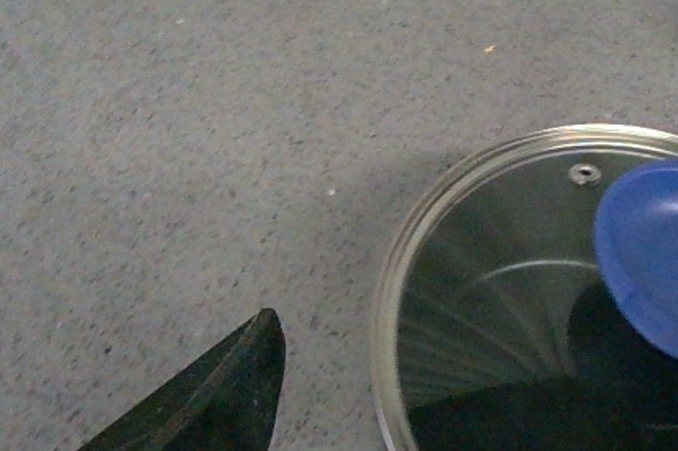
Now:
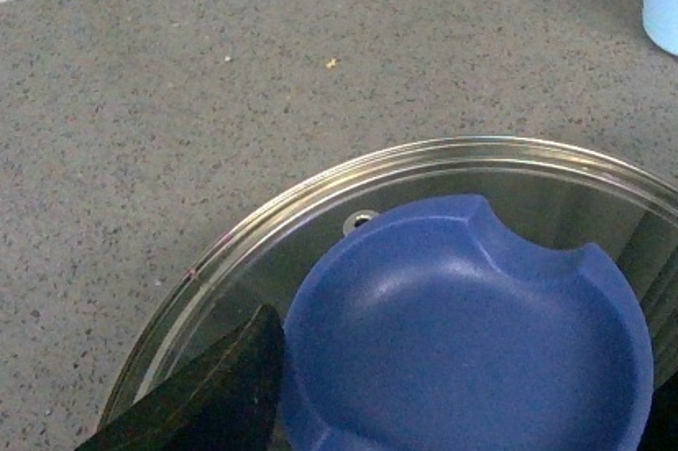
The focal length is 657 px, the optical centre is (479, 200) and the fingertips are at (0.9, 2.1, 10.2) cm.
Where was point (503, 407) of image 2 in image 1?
out of view
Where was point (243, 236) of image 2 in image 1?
[474, 165]
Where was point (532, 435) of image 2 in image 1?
out of view
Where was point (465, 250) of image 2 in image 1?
out of view
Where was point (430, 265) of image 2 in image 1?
out of view
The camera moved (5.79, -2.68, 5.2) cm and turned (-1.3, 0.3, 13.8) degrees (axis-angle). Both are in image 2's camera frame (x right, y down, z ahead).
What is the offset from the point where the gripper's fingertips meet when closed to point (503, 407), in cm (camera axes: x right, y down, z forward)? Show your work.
In image 1: out of view, so can't triangulate
Depth: about 10.2 cm
Right of the camera = (x - centre x) * depth / focal length = (503 - 479) * 10.2 / 657 = 0.4 cm
Down from the camera = (y - centre y) * depth / focal length = (407 - 200) * 10.2 / 657 = 3.2 cm
Offset = (right, down, depth) - fingertips = (0.4, 3.2, 10.2) - (0.9, 2.1, 10.2) = (-0.5, 1.1, 0.0) cm
Is that point where the fingertips would close? yes
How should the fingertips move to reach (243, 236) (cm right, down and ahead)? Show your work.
In image 1: (474, 165)
Lens distortion: small
Corrected for the turn = (474, 165) rotated by (1.3, -0.3, -13.8) degrees = (461, 153)
Shift in x = 461 - 243 = 218 px
Pixels from centre = 461 - 479 = -18 px
Depth = (focal length * move right - pixels from centre * move ahead) / shift = (657 * 5.79 - (-18) * 5.2) / 218 = (3804.03 - (-93.6)) / 218 = 3897.63 / 218 = 17.9 cm
Right of the camera = (x - centre x) * depth / focal length = (243 - 479) * 17.9 / 657 = -6.4 cm
Down from the camera = (y - centre y) * depth / focal length = (236 - 200) * 17.9 / 657 = 1.0 cm
Offset = (right, down, depth) - fingertips = (-6.4, 1.0, 17.9) - (0.9, 2.1, 10.2) = (-7.3, -1.1, 7.7) cm
Is that point where the fingertips would close? no
